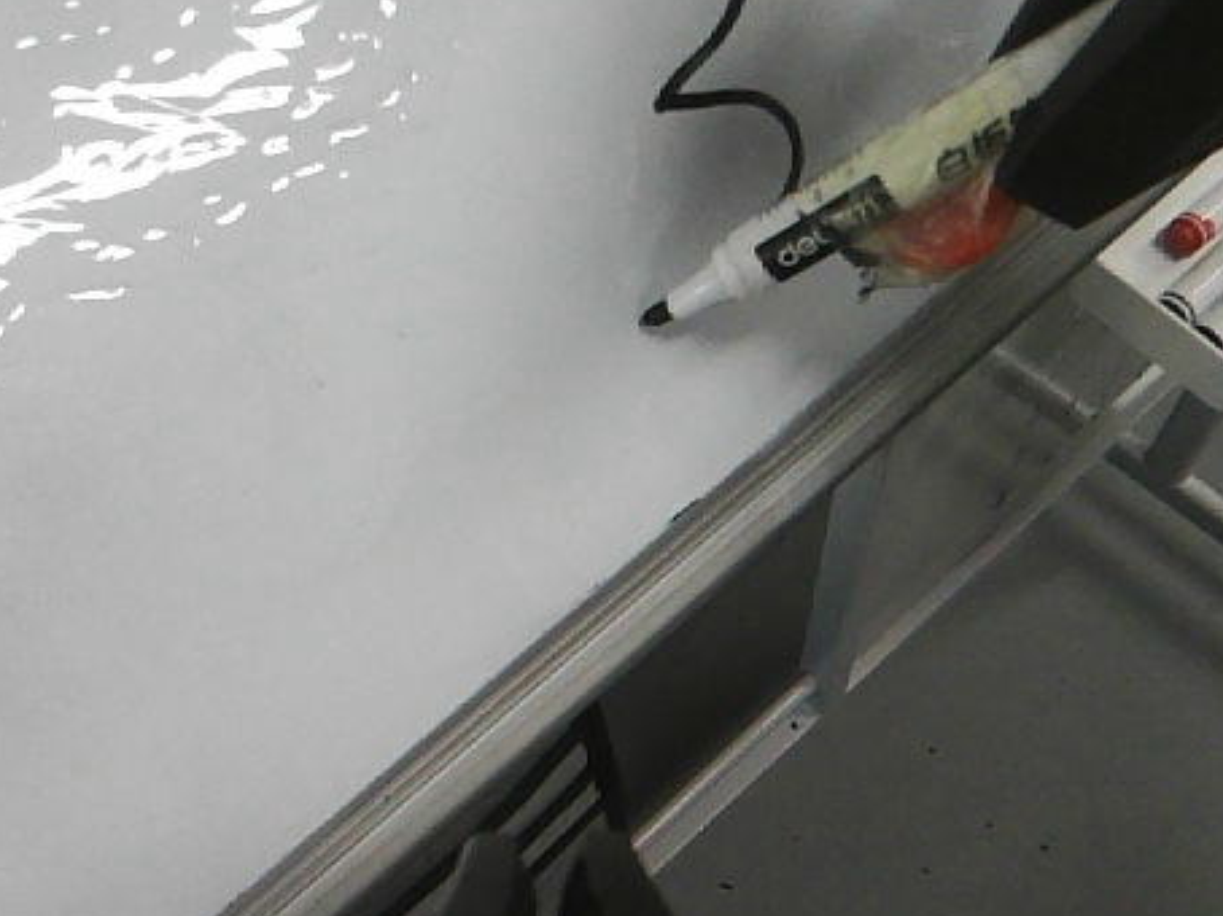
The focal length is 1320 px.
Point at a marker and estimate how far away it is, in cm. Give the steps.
Position in the image: (949, 138)
Edges: (663, 324), (1065, 63)
Size in the image = √((1065 − 663)² + (324 − 63)²) = 479 px
Physical size ≈ 9.0 cm
Depth = focal length × physical size ÷ size in the image = 1320 × 9.0 ÷ 479 = 24.8 cm
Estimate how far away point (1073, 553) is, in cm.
119.2
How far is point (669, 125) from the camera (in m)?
0.276
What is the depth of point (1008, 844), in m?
1.086
